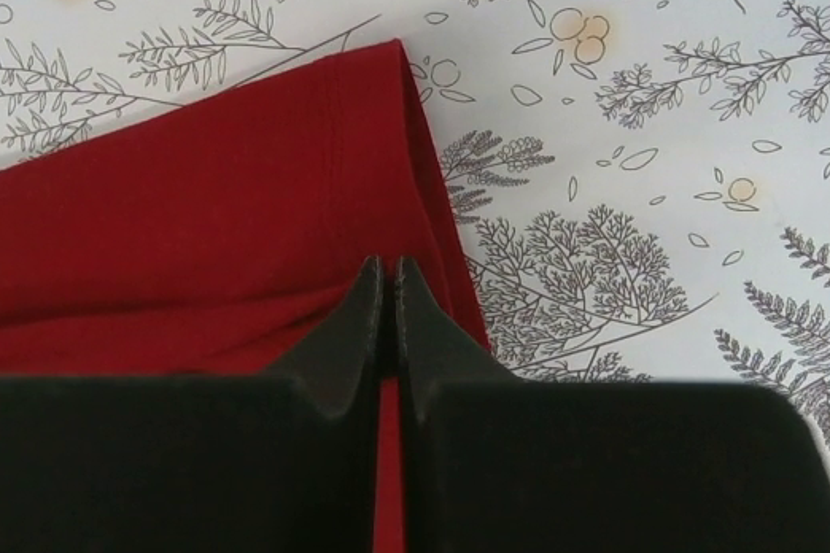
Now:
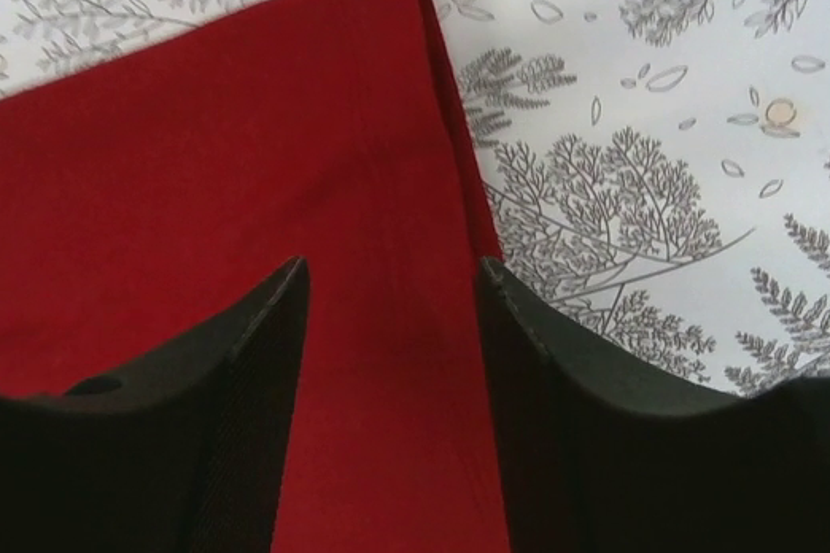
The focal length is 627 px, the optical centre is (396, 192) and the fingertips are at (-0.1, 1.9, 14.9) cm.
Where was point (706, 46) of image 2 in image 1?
[675, 129]
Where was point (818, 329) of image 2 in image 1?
[773, 382]
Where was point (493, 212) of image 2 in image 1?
[475, 283]
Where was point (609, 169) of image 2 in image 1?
[585, 242]
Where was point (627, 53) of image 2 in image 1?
[602, 135]
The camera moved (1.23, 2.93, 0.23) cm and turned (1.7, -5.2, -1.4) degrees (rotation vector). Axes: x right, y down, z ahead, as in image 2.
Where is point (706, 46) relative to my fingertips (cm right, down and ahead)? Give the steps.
Match in image 1: (675, 129)
Lens distortion: small
Without the rotation = (675, 129) rotated by (-1.7, 5.2, 1.4) degrees = (747, 153)
Parallax in y = 153 - 46 = 107 px
Pixels from centre = 153 - 192 = -39 px
Depth = (focal length × move down - pixels from centre × move ahead) / parallax = (627 × 2.93 - (-39) × 0.23) / 107 = (1837.11 - (-8.97)) / 107 = 1846.08 / 107 = 17.3 cm
Right of the camera ≈ 8.7 cm
Down from the camera ≈ -4.1 cm
From the fingertips = (right, down, depth) - fingertips = (8.7, -4.1, 17.3) - (-0.1, 1.9, 14.9) = (8.8, -6.0, 2.4) cm
Between the fingers? no
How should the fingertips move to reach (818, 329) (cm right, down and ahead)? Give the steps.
Match in image 1: (773, 382)
Lens distortion: small
Without the rotation = (773, 382) rotated by (-1.7, 5.2, 1.4) degrees = (854, 426)
Parallax in y = 426 - 329 = 97 px
Pixels from centre = 426 - 192 = 234 px
Depth = (focal length × move down - pixels from centre × move ahead) / parallax = (627 × 2.93 - 234 × 0.23) / 97 = (1837.11 - 53.82) / 97 = 1783.29 / 97 = 18.4 cm
Right of the camera ≈ 12.5 cm
Down from the camera ≈ 4.1 cm
From the fingertips = (right, down, depth) - fingertips = (12.5, 4.1, 18.4) - (-0.1, 1.9, 14.9) = (12.6, 2.2, 3.5) cm
Between the fingers? no
